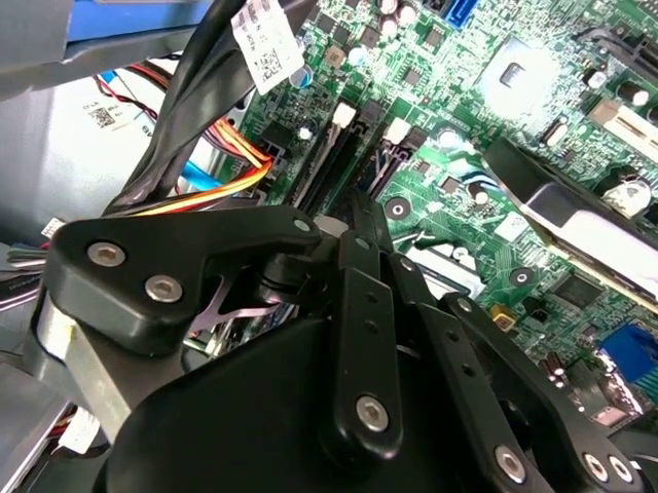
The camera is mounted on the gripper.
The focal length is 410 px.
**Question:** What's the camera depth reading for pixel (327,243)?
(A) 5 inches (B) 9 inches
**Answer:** (A) 5 inches

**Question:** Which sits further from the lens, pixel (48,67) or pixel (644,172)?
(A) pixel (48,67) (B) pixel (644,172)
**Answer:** (B) pixel (644,172)

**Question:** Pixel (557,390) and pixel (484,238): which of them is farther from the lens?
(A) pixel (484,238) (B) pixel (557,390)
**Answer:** (A) pixel (484,238)

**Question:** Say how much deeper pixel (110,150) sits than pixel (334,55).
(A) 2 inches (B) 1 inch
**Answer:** (A) 2 inches

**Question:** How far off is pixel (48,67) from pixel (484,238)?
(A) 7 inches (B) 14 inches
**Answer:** (A) 7 inches

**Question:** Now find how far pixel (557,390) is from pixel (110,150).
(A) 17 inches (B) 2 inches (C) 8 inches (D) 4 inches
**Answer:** (C) 8 inches

